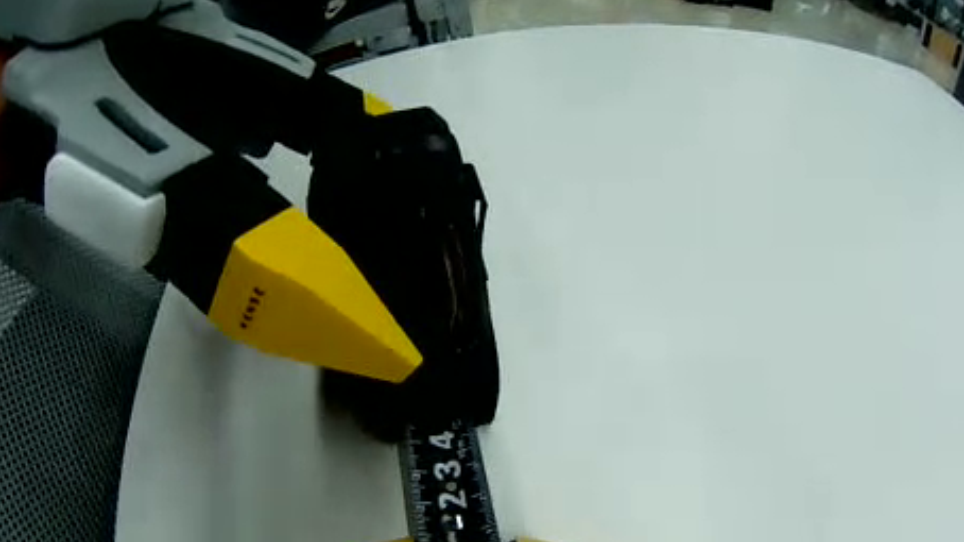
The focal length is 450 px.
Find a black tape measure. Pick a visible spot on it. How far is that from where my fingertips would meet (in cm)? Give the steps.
Where the fingertips would meet: at (481, 535), depth ~ 12.5 cm
Black tape measure: at (449, 504), depth ~ 12.1 cm
Ahead = object depth - fingertip depth = 12.1 - 12.5 = -0.4 cm
Right of the fingertips ~ -1.0 cm
Down from the fingertips ~ -1.2 cm
Total distance = sqrt(ahead**2 + right**2 + down**2) = sqrt((-0.4)**2 + (-1.0)**2 + (-1.2)**2) = 1.6 cm
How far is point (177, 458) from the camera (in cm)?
15.5
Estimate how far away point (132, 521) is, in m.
0.138
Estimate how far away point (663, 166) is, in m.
0.227
